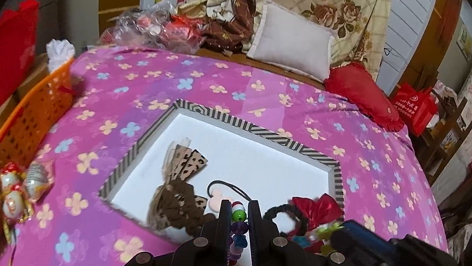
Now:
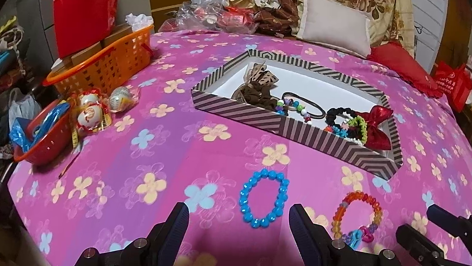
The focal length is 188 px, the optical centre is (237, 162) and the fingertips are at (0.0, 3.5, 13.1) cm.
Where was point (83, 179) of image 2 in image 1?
out of view
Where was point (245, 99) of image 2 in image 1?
[161, 219]
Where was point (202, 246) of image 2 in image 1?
out of view
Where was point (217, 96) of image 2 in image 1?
[126, 211]
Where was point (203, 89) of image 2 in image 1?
[107, 193]
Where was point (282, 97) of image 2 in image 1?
[209, 191]
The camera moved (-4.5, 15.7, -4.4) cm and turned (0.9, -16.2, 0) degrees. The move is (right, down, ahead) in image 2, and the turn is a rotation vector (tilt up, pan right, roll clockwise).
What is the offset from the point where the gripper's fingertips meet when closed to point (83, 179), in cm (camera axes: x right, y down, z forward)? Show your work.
Match in image 1: out of view, so can't triangulate
Depth by eye ≈ 20.9 cm
Right of the camera ≈ -23.2 cm
Down from the camera ≈ 2.6 cm
From the fingertips = (right, down, depth) - fingertips = (-23.2, 2.6, 20.9) - (0.0, 3.5, 13.1) = (-23.2, -0.9, 7.8) cm
Between the fingers? no
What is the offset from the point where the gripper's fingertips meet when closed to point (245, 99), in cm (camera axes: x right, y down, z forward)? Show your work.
Match in image 1: (161, 219)
Lens distortion: small
Without the rotation = (161, 219) rotated by (-0.9, 16.2, 0) degrees = (218, 218)
Disparity in y = 218 - 99 = 119 px
Pixels from centre = 218 - 162 = 56 px
Depth = (focal length × move down - pixels from centre × move ahead) / disparity = (188 × 15.7 - 56 × (-4.4)) / 119 = (2951.6 - (-246.4)) / 119 = 3198 / 119 = 26.9 cm
Right of the camera ≈ 1.1 cm
Down from the camera ≈ -9.3 cm
From the fingertips = (right, down, depth) - fingertips = (1.1, -9.3, 26.9) - (0.0, 3.5, 13.1) = (1.1, -12.8, 13.8) cm
Between the fingers? no
